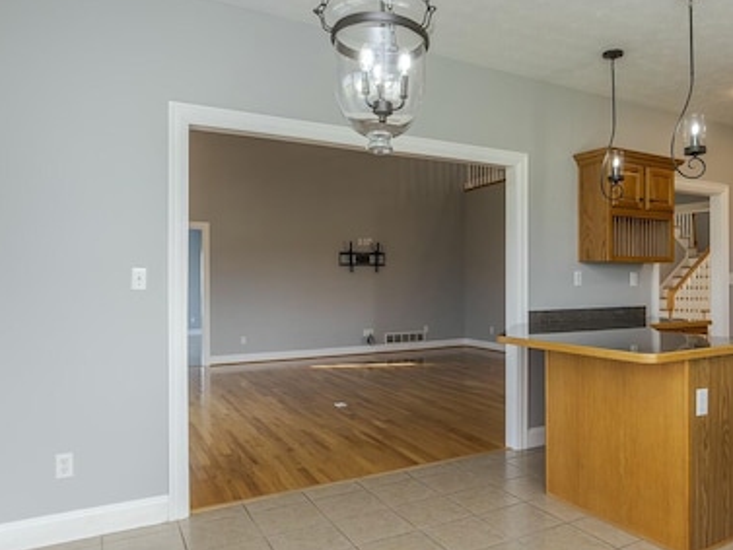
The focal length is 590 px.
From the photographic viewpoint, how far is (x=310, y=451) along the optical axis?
171 inches

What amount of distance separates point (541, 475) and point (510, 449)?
0.59m

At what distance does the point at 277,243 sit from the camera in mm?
9152

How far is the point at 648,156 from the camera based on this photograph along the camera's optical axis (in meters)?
4.40

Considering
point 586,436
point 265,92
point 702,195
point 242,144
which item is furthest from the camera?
point 242,144

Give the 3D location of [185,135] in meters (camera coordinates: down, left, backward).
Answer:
(-0.76, 0.95, -3.38)

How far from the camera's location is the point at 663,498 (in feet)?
8.27

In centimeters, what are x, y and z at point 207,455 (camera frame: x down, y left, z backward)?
(129, 109, -436)

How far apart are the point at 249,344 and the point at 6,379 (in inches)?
234

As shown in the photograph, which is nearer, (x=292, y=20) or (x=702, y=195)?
(x=292, y=20)

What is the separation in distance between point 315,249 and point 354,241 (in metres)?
0.65

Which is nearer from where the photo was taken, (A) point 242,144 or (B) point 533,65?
(B) point 533,65

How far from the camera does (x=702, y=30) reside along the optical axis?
3.34 meters

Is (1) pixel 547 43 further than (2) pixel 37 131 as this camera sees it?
Yes

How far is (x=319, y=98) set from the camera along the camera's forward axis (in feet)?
11.9

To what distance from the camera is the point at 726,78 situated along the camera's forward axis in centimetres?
409

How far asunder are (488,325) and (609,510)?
690cm

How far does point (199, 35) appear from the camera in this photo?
11.1 ft

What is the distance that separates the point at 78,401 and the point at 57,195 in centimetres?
101

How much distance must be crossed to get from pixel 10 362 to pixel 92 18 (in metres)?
1.72

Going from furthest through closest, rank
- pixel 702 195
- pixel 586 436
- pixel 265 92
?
pixel 702 195 → pixel 265 92 → pixel 586 436

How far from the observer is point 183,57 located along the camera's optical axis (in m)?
3.35

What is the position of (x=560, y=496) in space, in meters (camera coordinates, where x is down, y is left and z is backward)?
(1.26, -1.10, -3.17)
